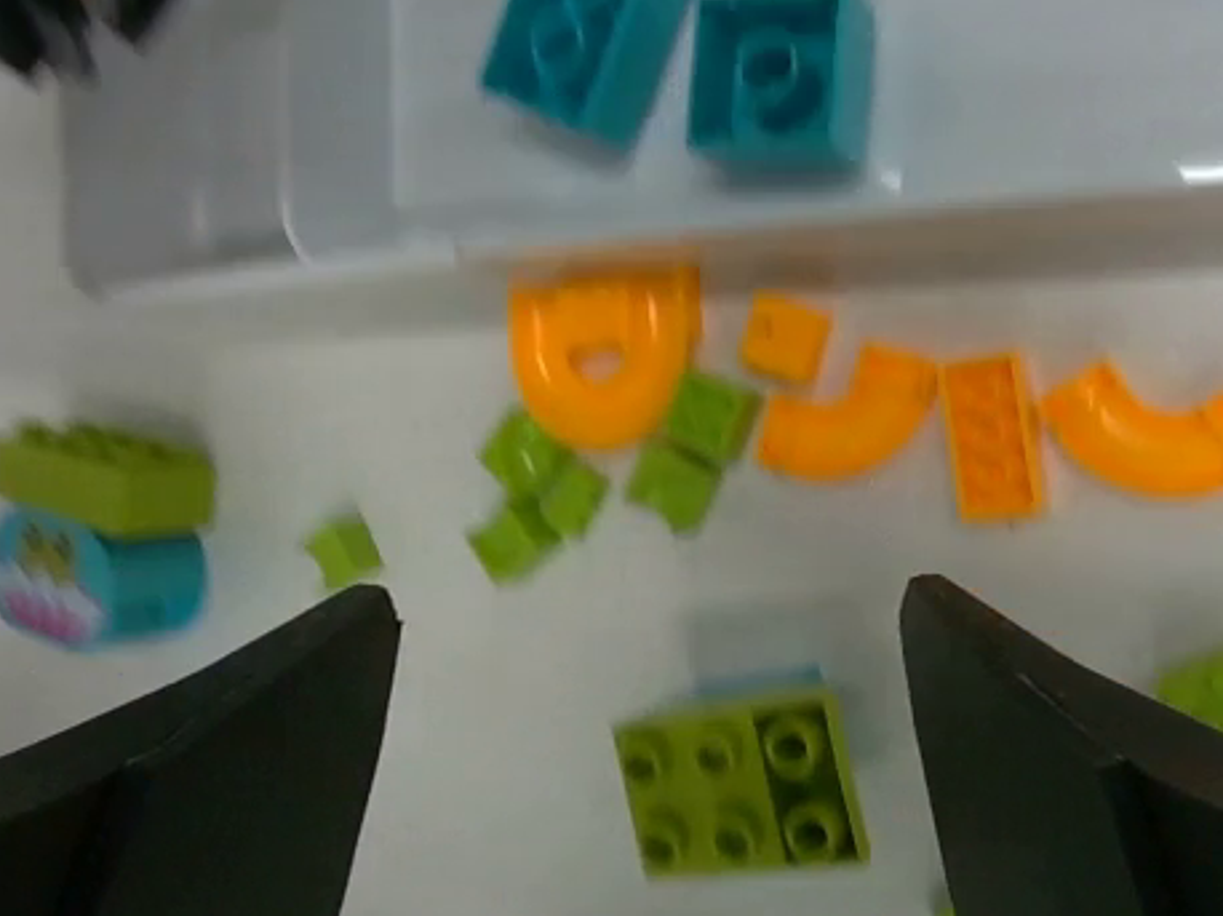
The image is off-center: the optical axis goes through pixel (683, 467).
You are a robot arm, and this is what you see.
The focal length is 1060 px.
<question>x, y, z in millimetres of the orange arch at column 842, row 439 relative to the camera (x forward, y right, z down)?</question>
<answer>219, 33, -6</answer>
